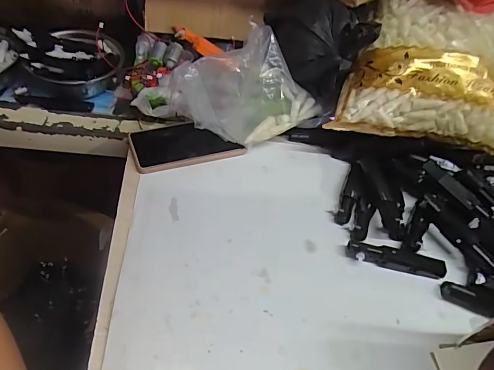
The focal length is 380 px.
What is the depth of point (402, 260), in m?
0.467
